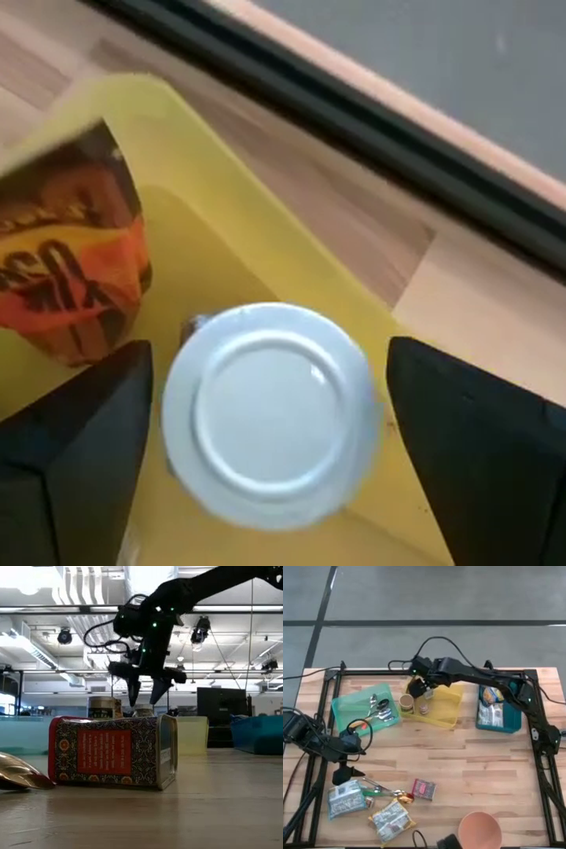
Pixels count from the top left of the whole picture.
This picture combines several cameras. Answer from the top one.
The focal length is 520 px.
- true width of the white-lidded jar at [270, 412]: 0.04 metres.
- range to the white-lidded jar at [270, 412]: 0.10 metres.
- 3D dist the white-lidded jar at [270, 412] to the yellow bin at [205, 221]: 0.13 metres.
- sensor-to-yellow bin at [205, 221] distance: 0.22 metres.
